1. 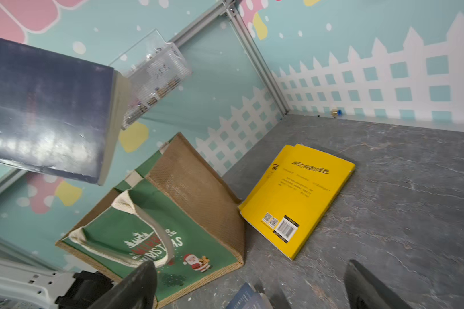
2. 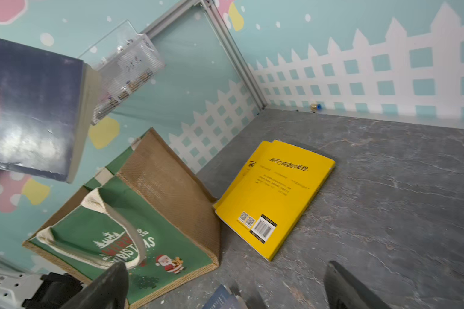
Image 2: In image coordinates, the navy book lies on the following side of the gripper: left.
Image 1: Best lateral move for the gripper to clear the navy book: right.
